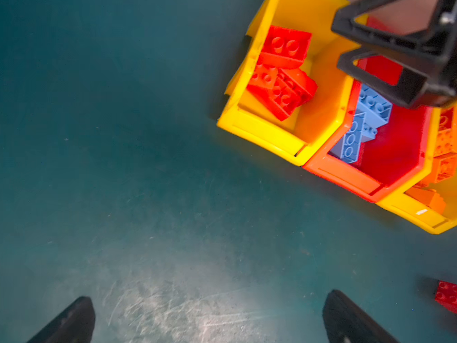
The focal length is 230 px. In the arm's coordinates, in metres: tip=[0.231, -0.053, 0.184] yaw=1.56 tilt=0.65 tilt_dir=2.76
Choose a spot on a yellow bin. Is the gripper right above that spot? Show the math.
Yellow bin: at (301, 4)
Going straight down, the gripper lands at: (163, 238)
Offset right in the image: about 0.155 m
Offset up in the image: about 0.259 m
Image right, in the arm's axes = (cos(yaw), sin(yaw)) = (cos(1.56), sin(1.56)) = (0.011, 1.000)
Image up, in the arm's axes = (-sin(yaw), cos(yaw)) = (-1.000, 0.011)
Move = offset right * image right + offset up * image up = 0.155 * (0.011, 1.000) + 0.259 * (-1.000, 0.011) = (-0.257, 0.158) m
Goal = tip + move = (0.231, -0.053) + (-0.257, 0.158) = (-0.026, 0.105) m
Length of the move = sqrt((-0.257)^2 + 0.158^2) = 0.302 m
Lined up (within 0.02 m)? 0.302 >= 0.02, so no
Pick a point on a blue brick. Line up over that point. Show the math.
Blue brick: at (373, 105)
Going straight down, the gripper lands at: (163, 238)
Offset right in the image: about 0.269 m
Offset up in the image: about 0.156 m
Image right, in the arm's axes = (cos(yaw), sin(yaw)) = (cos(1.56), sin(1.56)) = (0.011, 1.000)
Image up, in the arm's axes = (-sin(yaw), cos(yaw)) = (-1.000, 0.011)
Move = offset right * image right + offset up * image up = 0.269 * (0.011, 1.000) + 0.156 * (-1.000, 0.011) = (-0.153, 0.271) m
Goal = tip + move = (0.231, -0.053) + (-0.153, 0.271) = (0.078, 0.218) m
Length of the move = sqrt((-0.153)^2 + 0.271^2) = 0.311 m
Lined up already (within 0.02 m)? 0.311 >= 0.02, so no
